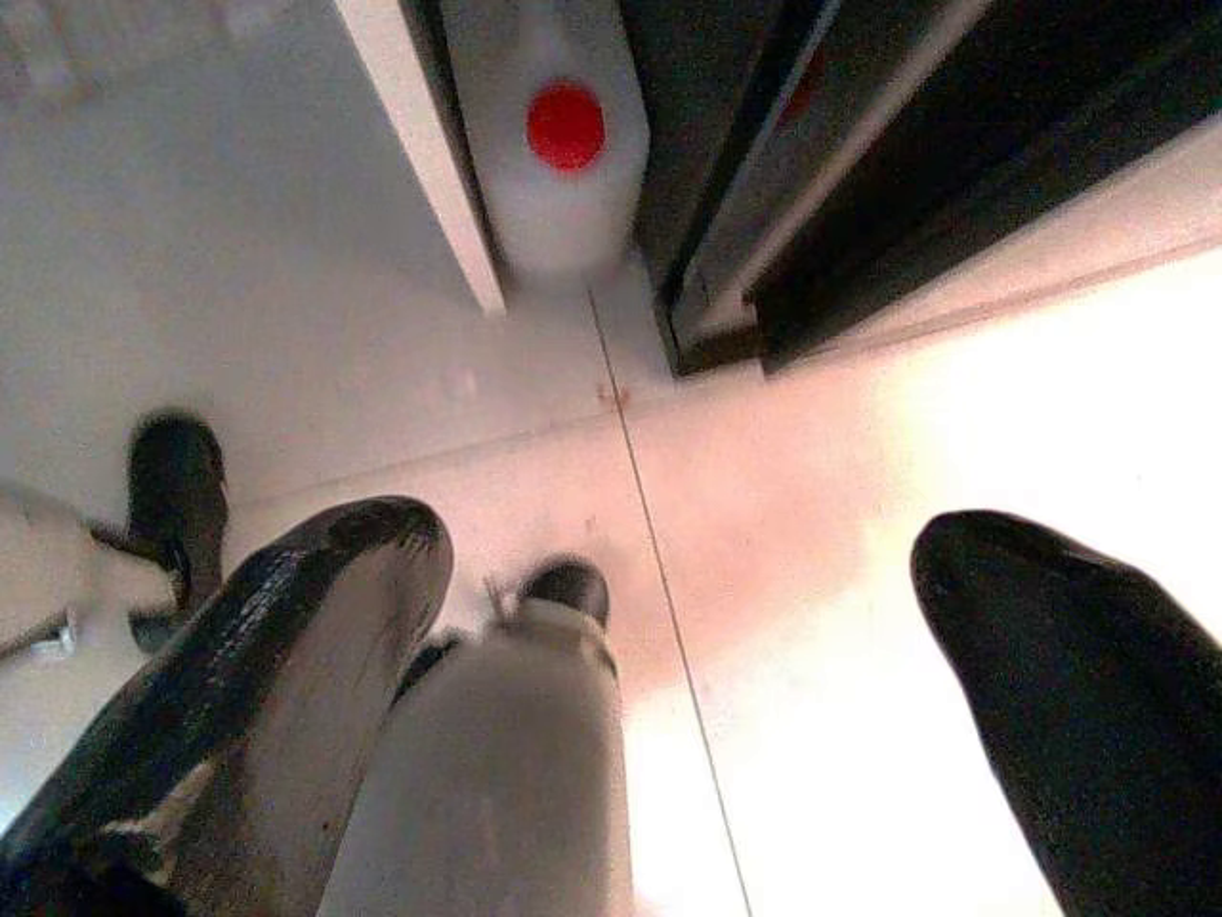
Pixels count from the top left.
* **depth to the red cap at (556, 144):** 409 millimetres
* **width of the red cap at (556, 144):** 41 millimetres
